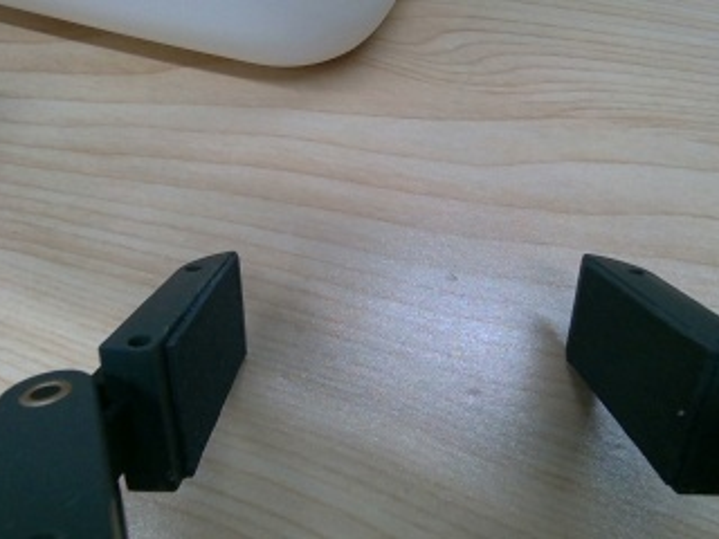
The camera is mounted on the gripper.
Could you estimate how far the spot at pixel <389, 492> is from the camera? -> ~9.0 centimetres.
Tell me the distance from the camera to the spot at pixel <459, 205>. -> ~12.0 centimetres.
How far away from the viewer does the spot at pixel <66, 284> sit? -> ~11.2 centimetres.
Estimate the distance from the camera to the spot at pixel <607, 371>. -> ~7.9 centimetres.
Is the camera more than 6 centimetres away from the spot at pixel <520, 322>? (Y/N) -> Y.
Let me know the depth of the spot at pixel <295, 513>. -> ~8.8 centimetres.
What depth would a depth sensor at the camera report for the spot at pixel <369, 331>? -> ~10.5 centimetres.
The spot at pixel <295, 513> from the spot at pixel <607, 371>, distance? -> ~6.0 centimetres.
